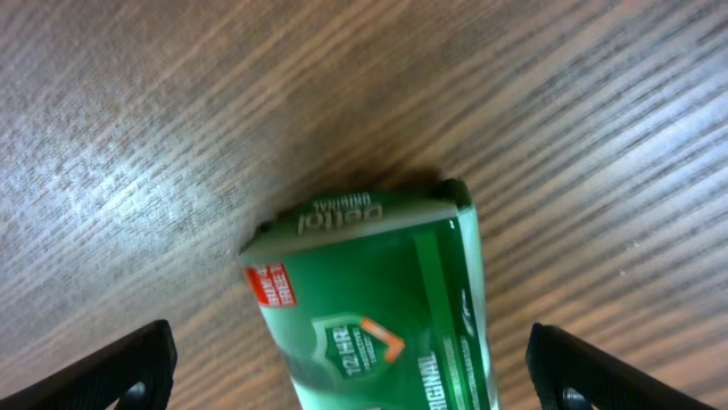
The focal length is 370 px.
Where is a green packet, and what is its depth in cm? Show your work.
Pixel: (362, 267)
Edge pixels: (264, 317), (483, 293)
Size in the image = sqrt((483 - 264)^2 + (317 - 293)^2) = 220 px
Actual size ≈ 5.0 cm
Depth = focal length * actual size / size in the image = 370 * 5.0 / 220 = 8.4 cm
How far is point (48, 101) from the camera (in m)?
0.098
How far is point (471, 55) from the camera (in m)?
0.089
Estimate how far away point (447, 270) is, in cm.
7.7
